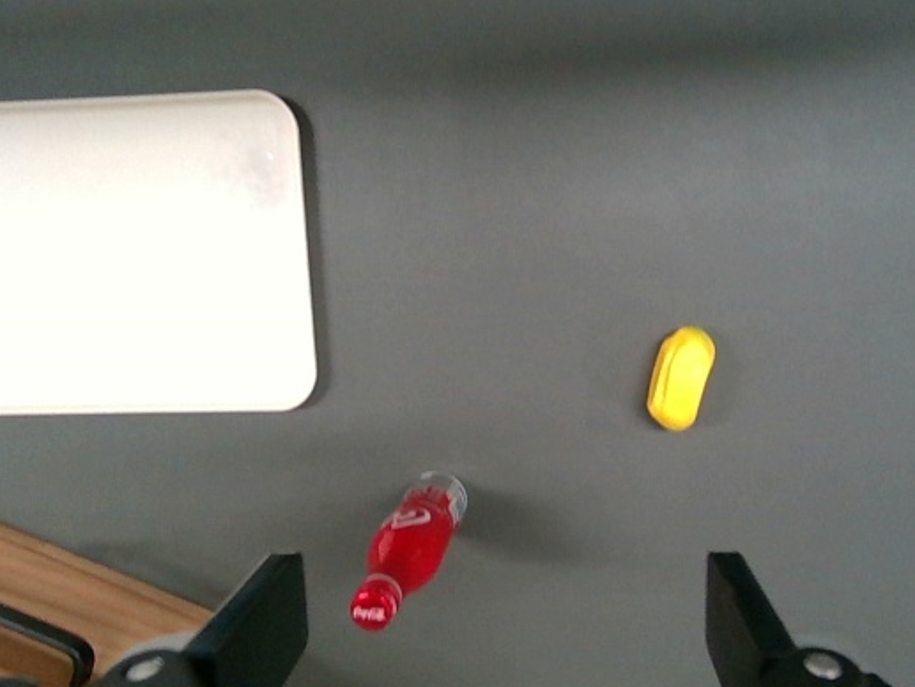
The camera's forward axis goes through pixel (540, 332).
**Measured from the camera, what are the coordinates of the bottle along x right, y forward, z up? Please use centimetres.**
(-9.1, 47.6, -15.2)

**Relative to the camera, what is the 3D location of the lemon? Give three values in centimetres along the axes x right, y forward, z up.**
(10.8, 53.1, -3.6)

